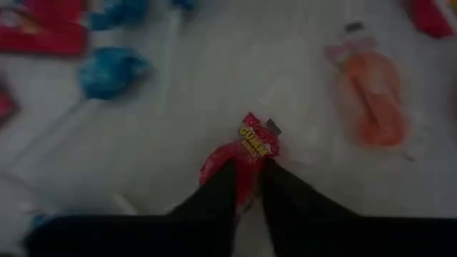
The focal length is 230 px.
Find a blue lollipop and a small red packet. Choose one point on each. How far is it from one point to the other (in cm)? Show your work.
Blue lollipop: at (111, 71), depth: about 10.3 cm
Small red packet: at (251, 143), depth: about 10.5 cm
Offset across the image: about 7.1 cm
Depth offset = 10.5 - 10.3 = 0.2 cm
Total distance = sqrt(offset across the image^2 + depth offset^2) = sqrt(7.1^2 + 0.2^2) = 7.1 cm
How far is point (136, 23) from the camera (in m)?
0.119
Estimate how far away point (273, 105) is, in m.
0.116
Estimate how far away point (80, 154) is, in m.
0.117
